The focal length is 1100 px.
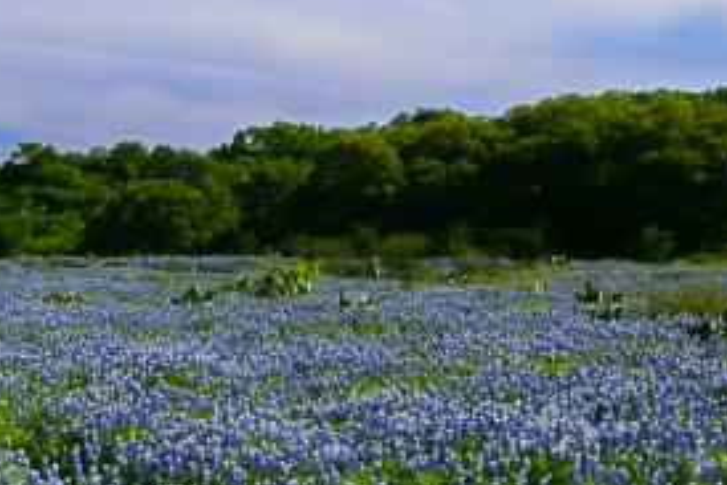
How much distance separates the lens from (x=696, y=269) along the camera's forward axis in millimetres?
36405

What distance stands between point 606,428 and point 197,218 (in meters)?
57.5

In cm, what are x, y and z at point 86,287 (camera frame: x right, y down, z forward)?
(-717, 116, 2789)

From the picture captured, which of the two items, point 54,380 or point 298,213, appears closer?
point 54,380

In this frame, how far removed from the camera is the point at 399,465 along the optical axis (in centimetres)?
852

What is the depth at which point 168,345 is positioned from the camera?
14.8 meters

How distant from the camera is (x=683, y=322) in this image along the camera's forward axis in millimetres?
17414

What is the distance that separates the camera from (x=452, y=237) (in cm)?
5088

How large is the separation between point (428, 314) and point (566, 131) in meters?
39.9

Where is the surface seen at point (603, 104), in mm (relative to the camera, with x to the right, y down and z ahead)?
(12942, -7439, 62473)

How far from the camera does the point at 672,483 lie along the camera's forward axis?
329 inches

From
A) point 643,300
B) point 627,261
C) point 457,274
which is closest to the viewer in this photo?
point 643,300

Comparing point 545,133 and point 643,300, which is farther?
point 545,133

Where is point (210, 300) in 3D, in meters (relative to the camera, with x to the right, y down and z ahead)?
(-3.28, 1.25, 23.39)

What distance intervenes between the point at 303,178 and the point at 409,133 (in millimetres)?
9591

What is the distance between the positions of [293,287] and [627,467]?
1688cm

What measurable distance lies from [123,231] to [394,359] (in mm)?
53819

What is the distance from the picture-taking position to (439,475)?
330 inches

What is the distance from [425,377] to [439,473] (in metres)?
4.26

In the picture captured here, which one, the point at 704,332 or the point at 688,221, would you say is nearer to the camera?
the point at 704,332

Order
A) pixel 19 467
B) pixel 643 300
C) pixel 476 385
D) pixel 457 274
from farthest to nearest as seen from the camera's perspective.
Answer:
1. pixel 457 274
2. pixel 643 300
3. pixel 476 385
4. pixel 19 467

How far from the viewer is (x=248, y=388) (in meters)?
11.6

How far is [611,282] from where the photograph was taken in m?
28.4
